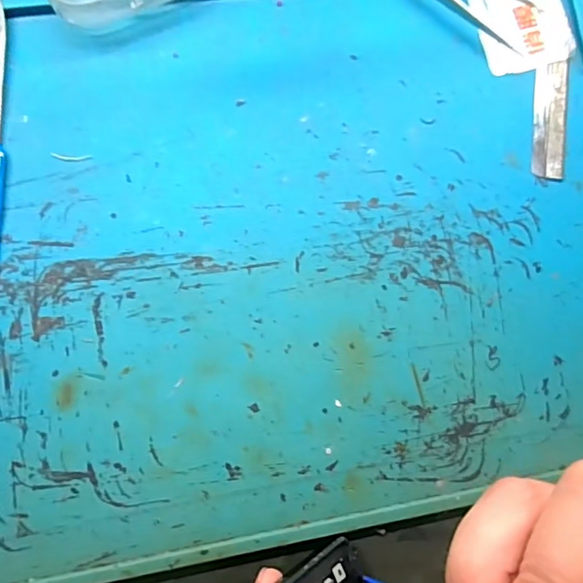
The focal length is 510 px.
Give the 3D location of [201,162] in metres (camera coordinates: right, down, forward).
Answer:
(-0.033, -0.048, 0.201)

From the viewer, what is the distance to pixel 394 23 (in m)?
0.213

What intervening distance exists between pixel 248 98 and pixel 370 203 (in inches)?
2.44

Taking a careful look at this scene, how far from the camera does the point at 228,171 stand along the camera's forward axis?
20.1cm

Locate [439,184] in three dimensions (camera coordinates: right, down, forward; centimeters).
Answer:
(5.9, -4.1, 20.2)

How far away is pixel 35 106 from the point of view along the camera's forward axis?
0.201 metres

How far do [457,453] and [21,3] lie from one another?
0.234 meters

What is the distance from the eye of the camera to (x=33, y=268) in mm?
190

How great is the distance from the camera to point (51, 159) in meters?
0.198

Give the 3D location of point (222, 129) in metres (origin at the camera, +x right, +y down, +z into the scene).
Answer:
(-0.025, -0.060, 0.203)

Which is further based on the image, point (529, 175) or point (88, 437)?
point (529, 175)

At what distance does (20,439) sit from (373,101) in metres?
0.181

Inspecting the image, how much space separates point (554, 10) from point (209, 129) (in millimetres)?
150

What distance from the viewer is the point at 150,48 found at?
0.208 m

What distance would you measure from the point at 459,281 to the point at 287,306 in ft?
0.221

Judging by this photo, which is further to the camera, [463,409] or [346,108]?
[346,108]

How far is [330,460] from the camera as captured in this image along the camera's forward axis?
180mm

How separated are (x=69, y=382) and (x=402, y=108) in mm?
163

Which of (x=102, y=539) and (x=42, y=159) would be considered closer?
(x=102, y=539)

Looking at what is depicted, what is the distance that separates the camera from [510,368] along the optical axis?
7.46 inches

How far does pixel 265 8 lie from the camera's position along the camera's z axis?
0.698ft
